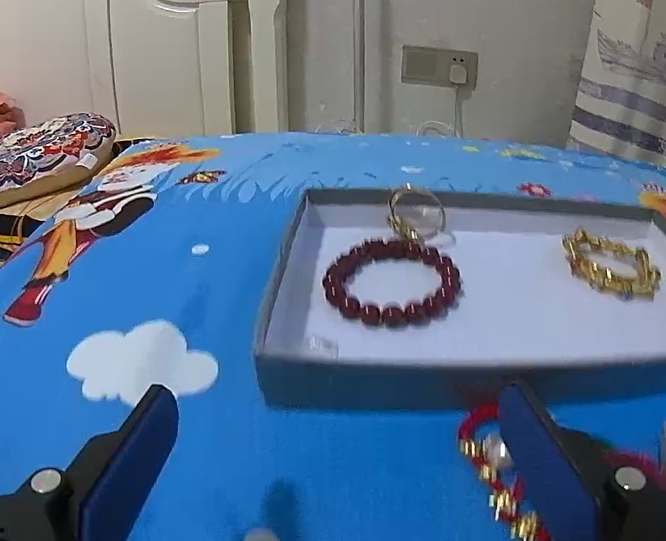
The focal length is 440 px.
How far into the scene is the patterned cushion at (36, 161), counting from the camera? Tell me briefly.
Depth: 626 millimetres.
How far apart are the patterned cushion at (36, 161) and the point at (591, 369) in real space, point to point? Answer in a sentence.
It comes to 816 millimetres.
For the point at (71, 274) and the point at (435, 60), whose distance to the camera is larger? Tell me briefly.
Looks like the point at (435, 60).
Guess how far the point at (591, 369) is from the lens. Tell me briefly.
About 160 millimetres from the camera.
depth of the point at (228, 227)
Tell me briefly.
Depth: 329 millimetres.
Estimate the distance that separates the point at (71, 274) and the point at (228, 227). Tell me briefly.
Roughly 125 millimetres.
